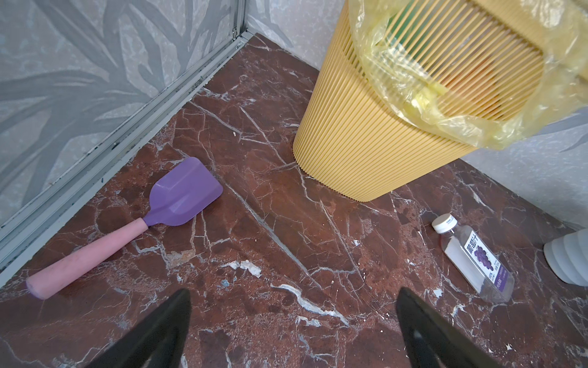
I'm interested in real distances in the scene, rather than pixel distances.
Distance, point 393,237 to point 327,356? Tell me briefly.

0.218 metres

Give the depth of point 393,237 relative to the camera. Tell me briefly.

0.385 metres, roughly.

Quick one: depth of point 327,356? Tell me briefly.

The depth is 0.275 metres.

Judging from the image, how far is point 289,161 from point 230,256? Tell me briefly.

About 0.184 metres apart.

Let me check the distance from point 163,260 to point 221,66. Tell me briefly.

Roughly 0.362 metres in a straight line.

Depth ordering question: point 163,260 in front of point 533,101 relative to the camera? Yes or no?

No

